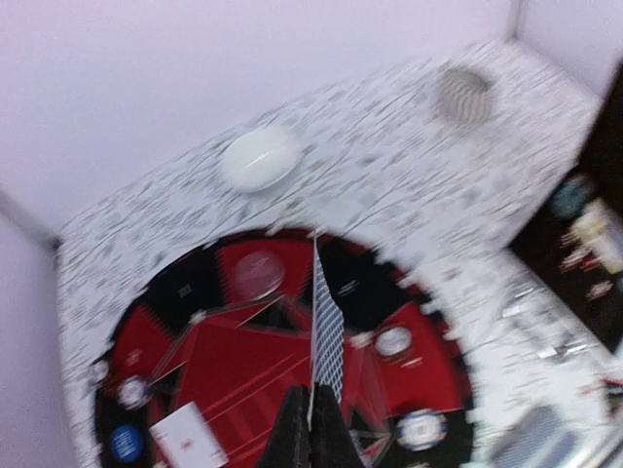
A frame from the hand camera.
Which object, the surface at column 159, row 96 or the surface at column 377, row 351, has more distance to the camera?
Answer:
The surface at column 159, row 96
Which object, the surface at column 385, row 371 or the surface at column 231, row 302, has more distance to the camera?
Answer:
The surface at column 231, row 302
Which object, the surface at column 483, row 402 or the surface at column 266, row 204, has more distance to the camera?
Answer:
The surface at column 266, row 204
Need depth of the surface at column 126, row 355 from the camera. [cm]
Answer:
~38.5 cm
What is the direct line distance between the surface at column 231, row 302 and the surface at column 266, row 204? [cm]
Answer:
~15.5 cm
